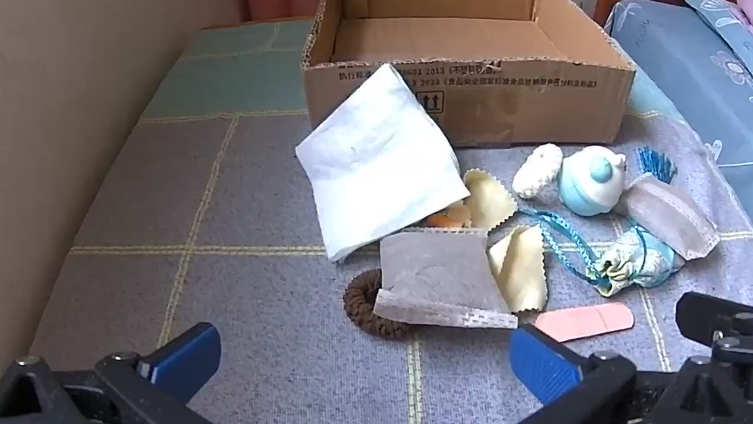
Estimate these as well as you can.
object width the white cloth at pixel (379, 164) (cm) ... 9.8
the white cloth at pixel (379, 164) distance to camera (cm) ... 29.8
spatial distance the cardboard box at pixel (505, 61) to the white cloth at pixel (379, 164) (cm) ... 11.5
